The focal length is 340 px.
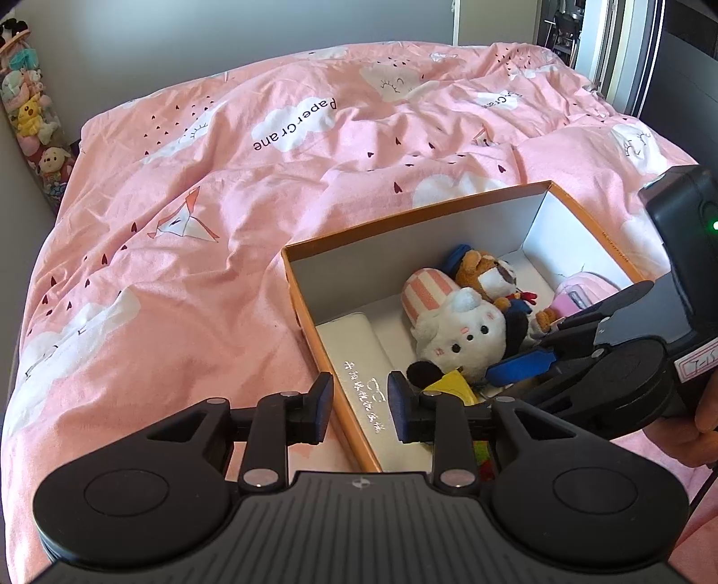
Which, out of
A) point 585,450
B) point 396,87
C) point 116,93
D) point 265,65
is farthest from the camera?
point 116,93

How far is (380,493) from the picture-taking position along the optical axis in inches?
2.23

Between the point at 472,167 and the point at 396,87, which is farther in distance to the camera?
the point at 396,87

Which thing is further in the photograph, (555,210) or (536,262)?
(536,262)

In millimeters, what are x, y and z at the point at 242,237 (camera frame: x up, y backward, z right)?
(73, -372, -138)

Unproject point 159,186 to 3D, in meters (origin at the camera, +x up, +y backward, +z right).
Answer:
(0.185, -0.455, -0.329)

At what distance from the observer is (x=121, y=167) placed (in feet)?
1.864

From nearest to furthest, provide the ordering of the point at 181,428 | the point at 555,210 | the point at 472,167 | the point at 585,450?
the point at 585,450
the point at 181,428
the point at 555,210
the point at 472,167

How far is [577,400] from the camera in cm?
11.1

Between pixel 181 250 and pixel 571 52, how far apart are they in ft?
14.796

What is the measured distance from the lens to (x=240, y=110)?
0.536 meters

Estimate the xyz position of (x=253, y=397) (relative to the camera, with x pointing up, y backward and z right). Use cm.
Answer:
(-7.9, -25.5, -8.7)

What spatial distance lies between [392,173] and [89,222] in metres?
0.500

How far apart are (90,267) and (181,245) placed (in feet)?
0.531

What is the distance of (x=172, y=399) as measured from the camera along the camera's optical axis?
218 millimetres

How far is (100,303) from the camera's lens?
0.941ft

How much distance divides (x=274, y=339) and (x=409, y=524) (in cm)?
25.2

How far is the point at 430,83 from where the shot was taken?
0.740m

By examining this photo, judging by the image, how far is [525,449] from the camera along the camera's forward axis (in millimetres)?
65

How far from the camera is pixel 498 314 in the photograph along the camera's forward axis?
269 mm

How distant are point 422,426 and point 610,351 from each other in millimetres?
107

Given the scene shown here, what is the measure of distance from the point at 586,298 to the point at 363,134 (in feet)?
1.392

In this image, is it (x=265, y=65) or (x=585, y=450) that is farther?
(x=265, y=65)
